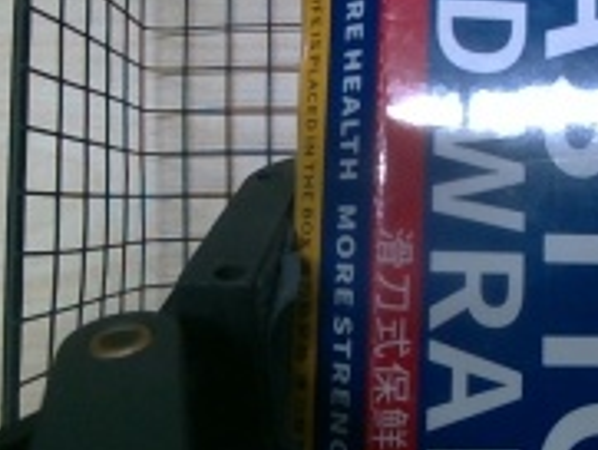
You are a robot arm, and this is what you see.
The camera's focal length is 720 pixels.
Prompt: Nearer to camera: the surface at <21, 61>, or the long blue plastic-wrap box @ <533, 163>? Reply in plain English.
Response: Measured from the camera, the closer of the surface at <21, 61> and the long blue plastic-wrap box @ <533, 163> is the long blue plastic-wrap box @ <533, 163>.

Prompt: Between the long blue plastic-wrap box @ <533, 163> and the surface at <480, 335>, how far is it in mm? Reply in plain English.
Response: The direct distance between the surface at <480, 335> and the long blue plastic-wrap box @ <533, 163> works out to 20mm.

Prompt: Where along the depth axis is the surface at <447, 398>, counting from the camera in mm? Reply in plain English.
Response: The surface at <447, 398> is at a depth of 78mm.

